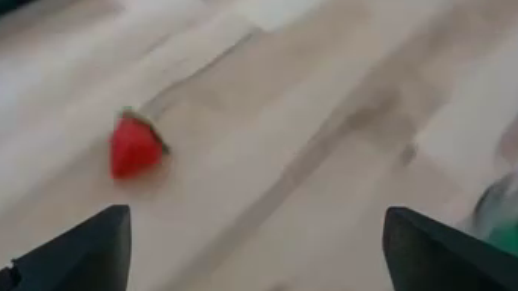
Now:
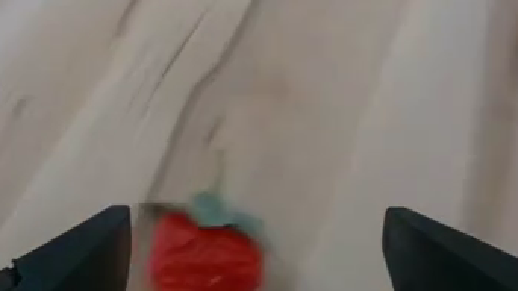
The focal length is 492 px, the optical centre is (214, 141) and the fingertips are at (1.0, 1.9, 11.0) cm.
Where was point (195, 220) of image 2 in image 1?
[140, 121]
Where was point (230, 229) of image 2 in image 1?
[152, 130]
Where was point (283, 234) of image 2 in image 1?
[182, 155]
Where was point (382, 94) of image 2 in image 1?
[261, 119]
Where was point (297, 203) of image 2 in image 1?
[195, 147]
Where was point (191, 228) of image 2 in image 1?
[135, 125]
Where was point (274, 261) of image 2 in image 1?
[173, 161]
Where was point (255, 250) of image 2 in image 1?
[162, 148]
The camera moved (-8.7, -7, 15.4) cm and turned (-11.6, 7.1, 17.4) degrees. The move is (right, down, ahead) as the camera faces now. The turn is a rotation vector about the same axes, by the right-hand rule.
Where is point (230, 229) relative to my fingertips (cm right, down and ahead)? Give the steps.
Same point in image 1: (152, 130)
Lens distortion: small
Without the rotation = (152, 130) rotated by (11.6, -7.1, -17.4) degrees = (71, 58)
Shift in y = 58 − 229 = -171 px
Pixels from centre = 58 − 141 = -83 px
Depth = (focal length × move down − pixels from centre × move ahead) ÷ shift = (492 × (-7) − (-83) × 15.4) ÷ (-171) = (-3444 − (-1278.2)) ÷ (-171) = -2165.8 ÷ (-171) = 12.7 cm
Right of the camera = (x − centre x) × depth ÷ focal length = (230 − 214) × 12.7 ÷ 492 = 0.4 cm
Down from the camera = (y − centre y) × depth ÷ focal length = (229 − 141) × 12.7 ÷ 492 = 2.3 cm
From the fingertips = (right, down, depth) − fingertips = (0.4, 2.3, 12.7) − (1.0, 1.9, 11.0) = (-0.6, 0.4, 1.7) cm
Between the fingers? maybe
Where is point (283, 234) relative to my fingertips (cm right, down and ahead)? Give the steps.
Same point in image 1: (182, 155)
Lens distortion: small
Without the rotation = (182, 155) rotated by (11.6, -7.1, -17.4) degrees = (110, 74)
Shift in x = 110 − 283 = -173 px
Pixels from centre = 110 − 214 = -104 px
Depth = (focal length × move right − pixels from centre × move ahead) ÷ shift = (492 × (-8.7) − (-104) × 15.4) ÷ (-173) = (-4280.4 − (-1601.6)) ÷ (-173) = -2678.8 ÷ (-173) = 15.5 cm
Right of the camera = (x − centre x) × depth ÷ focal length = (283 − 214) × 15.5 ÷ 492 = 2.2 cm
Down from the camera = (y − centre y) × depth ÷ focal length = (234 − 141) × 15.5 ÷ 492 = 2.9 cm
From the fingertips = (right, down, depth) − fingertips = (2.2, 2.9, 15.5) − (1.0, 1.9, 11.0) = (1.2, 1.0, 4.5) cm
Between the fingers? no
